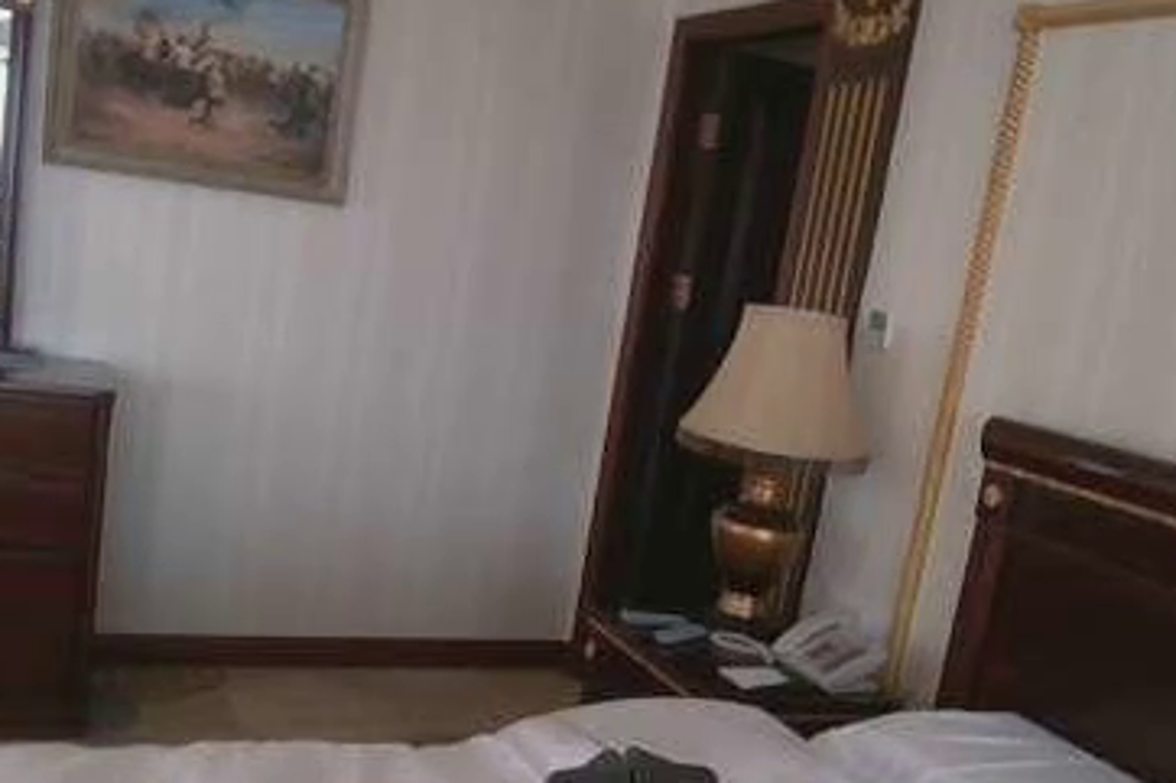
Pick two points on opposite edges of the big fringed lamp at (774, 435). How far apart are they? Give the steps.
Actual size: about 56.2 cm
Opposite edges: (715, 543), (840, 319)
Size in pixels = sqrt((840 - 715)^2 + (543 - 319)^2) = 257 px
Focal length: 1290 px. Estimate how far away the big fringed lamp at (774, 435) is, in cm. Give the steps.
Distance from the camera = focal length * actual size / size in pixels = 1290 * 56.2 / 257 = 282.1 cm
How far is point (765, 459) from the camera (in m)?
2.839
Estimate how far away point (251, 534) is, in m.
3.740
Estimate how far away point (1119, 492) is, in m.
2.201
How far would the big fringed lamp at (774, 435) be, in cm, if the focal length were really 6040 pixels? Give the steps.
Distance from the camera = focal length * actual size / size in pixels = 6040 * 56.2 / 257 = 1320.8 cm
